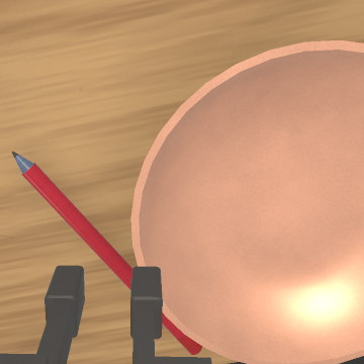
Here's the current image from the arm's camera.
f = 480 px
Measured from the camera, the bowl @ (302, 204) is 0.216 m away.
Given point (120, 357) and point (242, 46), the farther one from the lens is point (120, 357).
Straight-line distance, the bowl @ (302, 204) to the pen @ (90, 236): 0.093 m.
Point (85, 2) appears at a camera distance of 0.184 m.
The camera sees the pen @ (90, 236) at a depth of 0.208 m.
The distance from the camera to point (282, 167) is 0.209 m.
